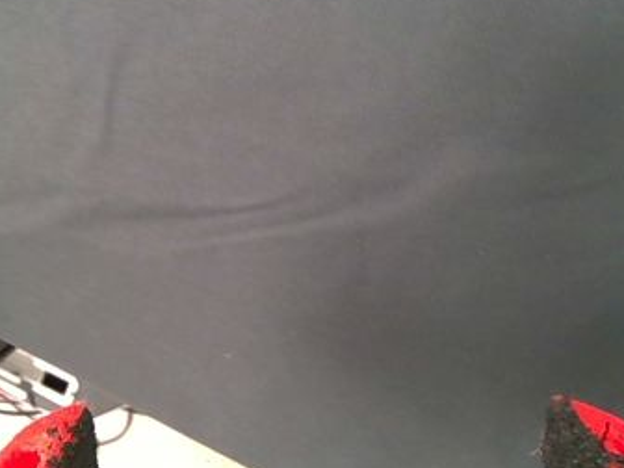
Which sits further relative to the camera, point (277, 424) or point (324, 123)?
point (277, 424)

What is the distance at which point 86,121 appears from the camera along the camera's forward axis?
0.622 feet

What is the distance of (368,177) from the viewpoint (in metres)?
0.184

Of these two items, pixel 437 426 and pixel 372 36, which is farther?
pixel 437 426

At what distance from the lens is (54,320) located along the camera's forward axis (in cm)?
21.9

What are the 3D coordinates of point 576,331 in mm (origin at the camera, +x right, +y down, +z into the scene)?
(69, 26, 193)

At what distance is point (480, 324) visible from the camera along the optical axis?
0.646 feet

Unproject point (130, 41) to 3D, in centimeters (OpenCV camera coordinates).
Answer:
(-4.6, -4.8, 17.9)

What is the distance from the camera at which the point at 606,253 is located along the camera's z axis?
0.601 feet

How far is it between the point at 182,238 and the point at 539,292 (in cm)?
9.7

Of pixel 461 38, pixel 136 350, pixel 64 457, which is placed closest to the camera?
pixel 64 457

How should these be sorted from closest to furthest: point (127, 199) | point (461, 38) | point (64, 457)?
point (64, 457), point (461, 38), point (127, 199)

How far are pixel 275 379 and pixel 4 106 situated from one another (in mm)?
111

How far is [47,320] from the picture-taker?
22.0 centimetres

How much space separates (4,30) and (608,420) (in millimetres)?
166

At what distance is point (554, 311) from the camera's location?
192mm

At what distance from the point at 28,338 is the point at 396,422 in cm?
11.9

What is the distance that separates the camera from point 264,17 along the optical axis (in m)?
0.172

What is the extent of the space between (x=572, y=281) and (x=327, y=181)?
6.8cm

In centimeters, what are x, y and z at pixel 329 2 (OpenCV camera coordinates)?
(0.4, -5.4, 16.8)

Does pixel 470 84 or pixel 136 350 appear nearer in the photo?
pixel 470 84

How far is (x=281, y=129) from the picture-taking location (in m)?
0.183

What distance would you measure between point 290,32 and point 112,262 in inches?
3.37
